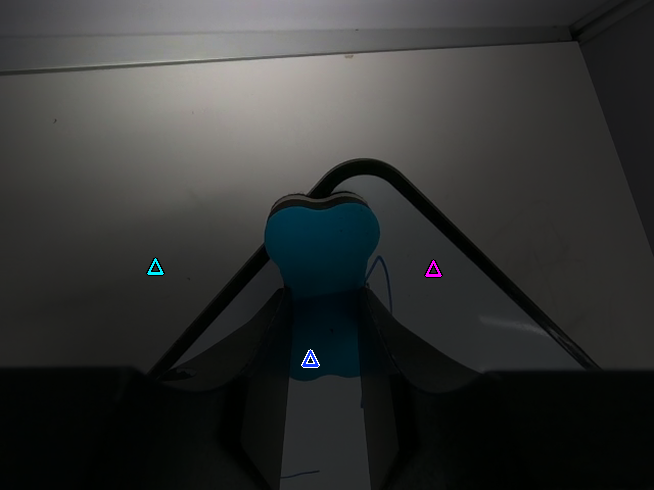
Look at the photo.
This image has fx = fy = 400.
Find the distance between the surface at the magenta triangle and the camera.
~0.17 meters
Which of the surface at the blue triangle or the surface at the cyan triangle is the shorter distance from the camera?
the surface at the blue triangle
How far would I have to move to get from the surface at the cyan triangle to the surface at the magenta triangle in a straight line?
~0.17 meters
